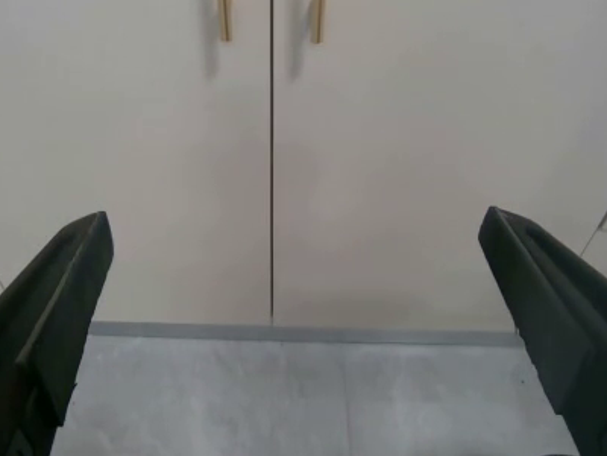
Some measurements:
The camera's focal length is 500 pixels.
- Work out how far the surface at (50, 75) is from the camera's viewpoint. Give it in meters.
- About 0.469 m.
- Work out how far the surface at (137, 6) is from the camera's viewpoint. Give it in meters.
- About 0.429 m.
- Work out how far the surface at (575, 192) is from the camera's viewpoint. Give it in meters.
- About 0.585 m.
- Work out how far the cabinet doors located at (272, 137) is from the camera's viewpoint. Give it in meters.
- About 0.523 m.
- Work out how far the surface at (314, 452) is from the camera's viewpoint. Give it in meters.
- About 0.720 m.
